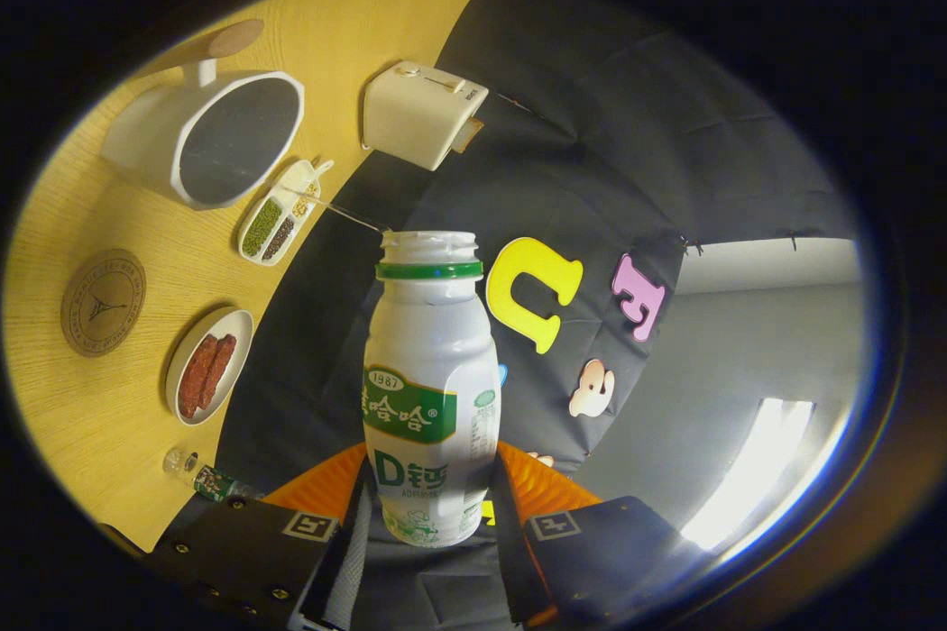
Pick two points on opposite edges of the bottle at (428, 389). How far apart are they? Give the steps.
Physical size ≈ 5.0 cm
Edges: (363, 389), (500, 389)
Size in pixels = 500 − 363 = 137 px
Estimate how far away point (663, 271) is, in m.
1.137
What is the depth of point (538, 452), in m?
1.027
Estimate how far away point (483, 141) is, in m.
0.810
